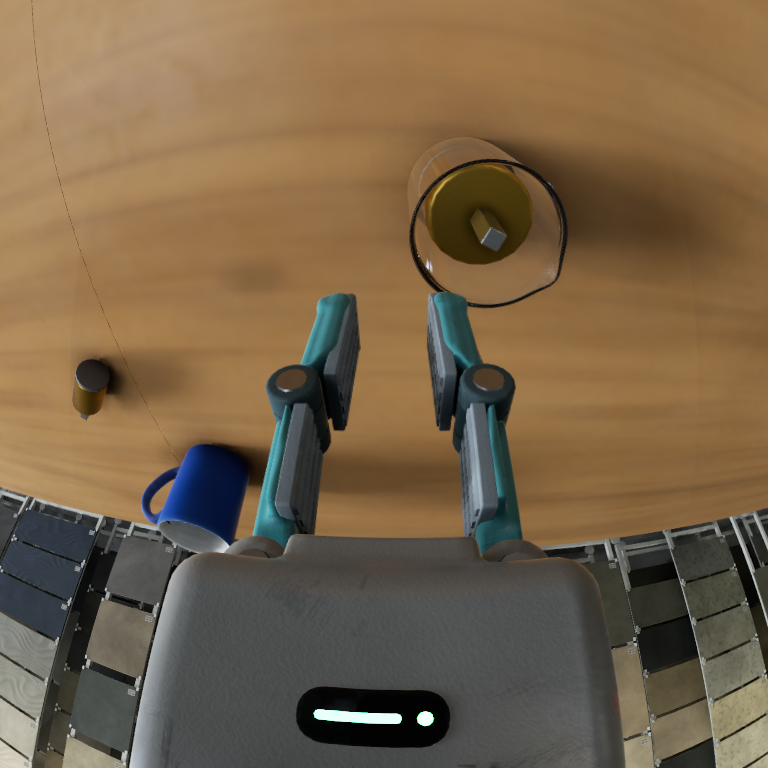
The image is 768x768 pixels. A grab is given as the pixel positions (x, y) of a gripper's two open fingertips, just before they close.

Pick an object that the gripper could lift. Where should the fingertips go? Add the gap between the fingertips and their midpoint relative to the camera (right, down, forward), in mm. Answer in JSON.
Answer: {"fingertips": [[67, 373], [130, 390]], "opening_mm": 82, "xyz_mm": [-281, -2, 323]}

